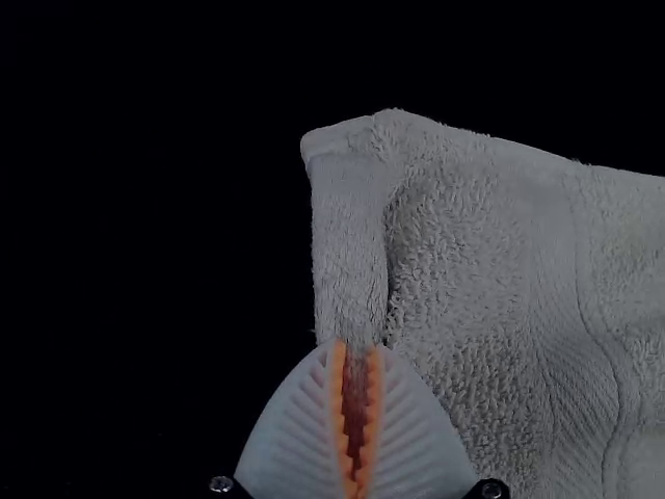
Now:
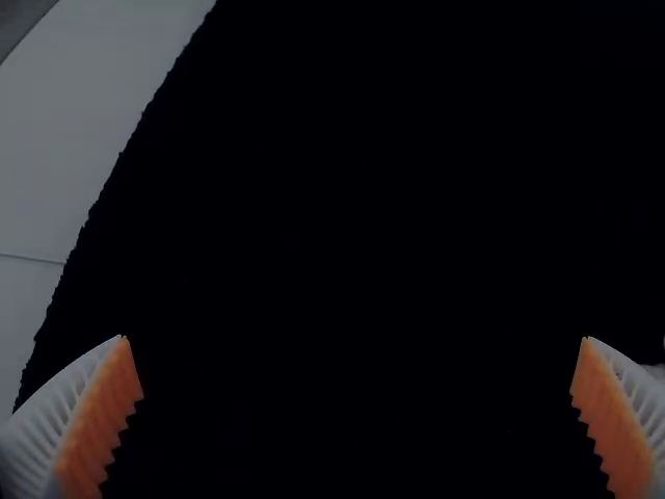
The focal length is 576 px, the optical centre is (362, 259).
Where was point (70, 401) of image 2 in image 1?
on the gripper
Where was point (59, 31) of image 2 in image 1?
out of view
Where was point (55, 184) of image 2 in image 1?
out of view
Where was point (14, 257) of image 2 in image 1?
out of view
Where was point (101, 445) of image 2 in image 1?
on the gripper
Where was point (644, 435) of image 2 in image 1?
on the gripper
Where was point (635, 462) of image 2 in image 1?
on the gripper
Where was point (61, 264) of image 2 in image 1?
out of view
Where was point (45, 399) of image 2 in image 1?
on the gripper
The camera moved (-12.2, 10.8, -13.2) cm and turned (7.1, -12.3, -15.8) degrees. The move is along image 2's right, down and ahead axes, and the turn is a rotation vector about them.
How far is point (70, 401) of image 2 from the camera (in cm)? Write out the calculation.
In image 1: it moves with the camera, so can't triangulate
Depth by eye ~ 9.5 cm
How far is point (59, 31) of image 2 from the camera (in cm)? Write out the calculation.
In image 1: out of view, so can't triangulate
Depth by eye ~ 40.7 cm
